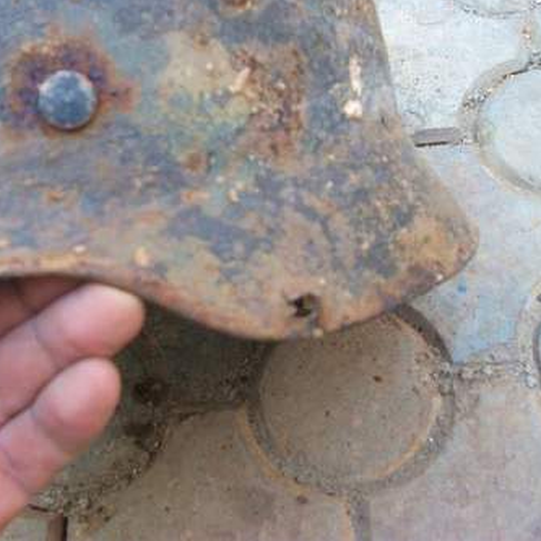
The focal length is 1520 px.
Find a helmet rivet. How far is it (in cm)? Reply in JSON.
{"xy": [67, 99], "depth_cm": 35.3}
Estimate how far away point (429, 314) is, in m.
0.45
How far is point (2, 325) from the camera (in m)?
0.37
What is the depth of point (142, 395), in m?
0.44
